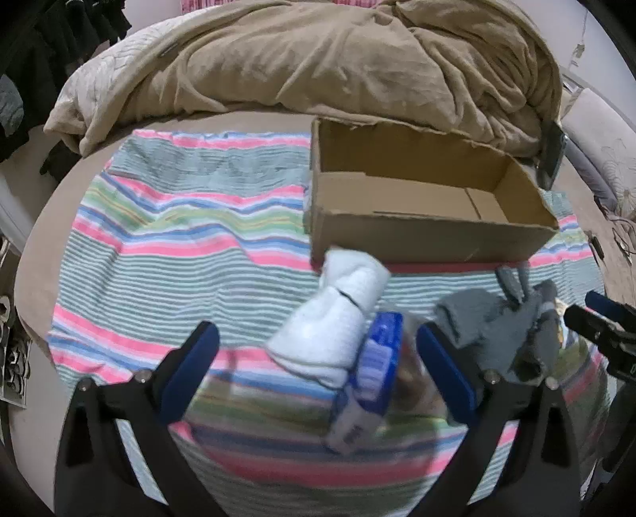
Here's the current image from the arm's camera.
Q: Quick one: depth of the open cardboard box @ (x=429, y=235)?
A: 6.2 inches
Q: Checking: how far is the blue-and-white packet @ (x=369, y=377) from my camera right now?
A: 3.6 inches
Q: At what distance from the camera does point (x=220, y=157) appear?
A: 10.5 inches
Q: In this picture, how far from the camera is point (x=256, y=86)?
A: 13.6 inches
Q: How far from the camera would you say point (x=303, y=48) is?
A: 11.9 inches
